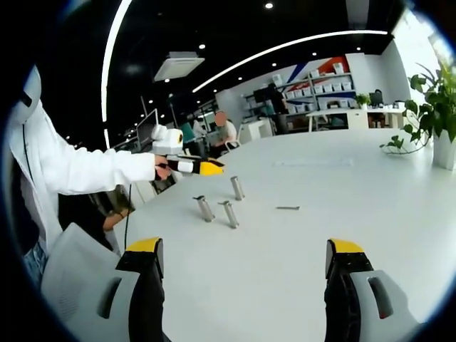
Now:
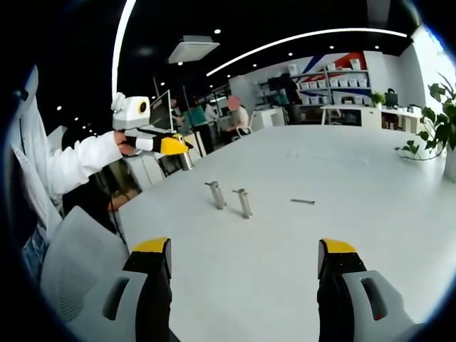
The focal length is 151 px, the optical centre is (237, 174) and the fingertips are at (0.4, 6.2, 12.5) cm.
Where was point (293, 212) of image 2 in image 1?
[280, 219]
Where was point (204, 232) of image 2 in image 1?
[193, 244]
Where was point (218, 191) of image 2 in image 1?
[205, 204]
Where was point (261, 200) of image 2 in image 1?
[248, 210]
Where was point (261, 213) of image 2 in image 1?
[249, 223]
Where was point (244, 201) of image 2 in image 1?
[229, 212]
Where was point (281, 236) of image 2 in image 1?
[268, 243]
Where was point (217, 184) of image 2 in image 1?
[204, 197]
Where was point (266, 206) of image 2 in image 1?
[253, 216]
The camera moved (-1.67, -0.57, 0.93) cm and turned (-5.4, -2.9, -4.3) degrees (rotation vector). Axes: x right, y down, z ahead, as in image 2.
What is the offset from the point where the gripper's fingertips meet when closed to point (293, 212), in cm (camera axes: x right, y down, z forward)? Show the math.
In image 1: (280, 219)
Lens distortion: small
Corrected for the turn = (280, 219) rotated by (5.4, 2.9, 4.3) degrees = (284, 208)
Shift in x = 284 − 293 = -9 px, too small to triangulate
Depth ≈ 27.4 cm
Right of the camera ≈ 11.0 cm
Down from the camera ≈ 7.5 cm
Offset = (right, down, depth) − fingertips = (11.0, 7.5, 27.4) − (0.4, 6.2, 12.5) = (10.6, 1.3, 14.9) cm
Would the fingertips close on that exact spot? no
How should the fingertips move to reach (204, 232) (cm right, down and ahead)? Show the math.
In image 1: (193, 244)
Lens distortion: too large to triangulate
Depth ≈ 28.3 cm
Right of the camera ≈ -6.7 cm
Down from the camera ≈ 11.8 cm
Offset = (right, down, depth) − fingertips = (-6.7, 11.8, 28.3) − (0.4, 6.2, 12.5) = (-7.1, 5.6, 15.8) cm
Would the fingertips close on that exact spot? no
